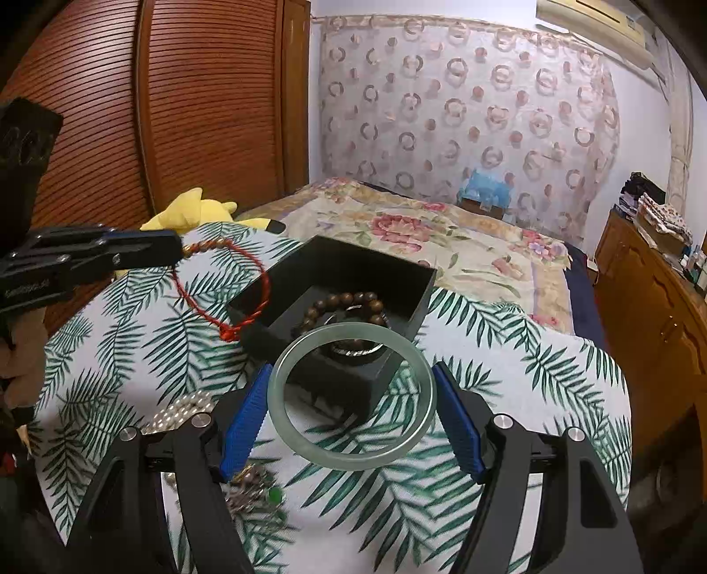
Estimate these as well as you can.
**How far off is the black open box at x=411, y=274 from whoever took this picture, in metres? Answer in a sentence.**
The z-distance from the camera to the black open box at x=411, y=274 is 0.237 metres.

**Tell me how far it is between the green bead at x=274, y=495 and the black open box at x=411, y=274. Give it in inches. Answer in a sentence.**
Going straight from the green bead at x=274, y=495 to the black open box at x=411, y=274 covers 8.1 inches.

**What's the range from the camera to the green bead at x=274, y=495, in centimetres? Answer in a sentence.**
The green bead at x=274, y=495 lies at roughly 13.6 centimetres from the camera.

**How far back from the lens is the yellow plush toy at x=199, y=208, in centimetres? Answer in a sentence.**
The z-distance from the camera to the yellow plush toy at x=199, y=208 is 64.3 centimetres.

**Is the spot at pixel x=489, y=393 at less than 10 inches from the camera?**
yes

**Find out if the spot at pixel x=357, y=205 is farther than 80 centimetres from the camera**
yes

